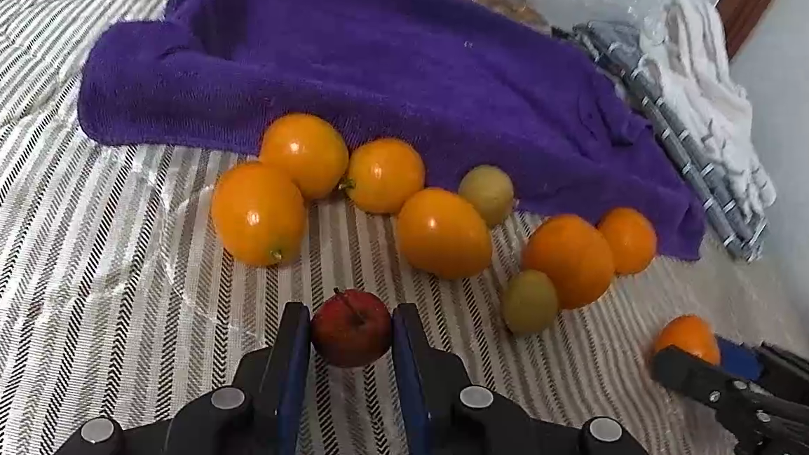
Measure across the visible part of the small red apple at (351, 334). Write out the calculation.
Physical size ~ 2.2 cm
Opposite edges: (351, 289), (351, 368)
Apparent size = 368 - 289 = 79 px
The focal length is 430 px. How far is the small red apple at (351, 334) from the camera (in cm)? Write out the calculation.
Distance from the camera = focal length * physical size / apparent size = 430 * 2.2 / 79 = 12.0 cm
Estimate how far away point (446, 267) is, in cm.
15.7
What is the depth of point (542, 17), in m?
0.433
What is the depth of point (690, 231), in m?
0.243
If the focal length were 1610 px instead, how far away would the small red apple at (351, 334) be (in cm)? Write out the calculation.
Distance from the camera = focal length * physical size / apparent size = 1610 * 2.2 / 79 = 44.8 cm
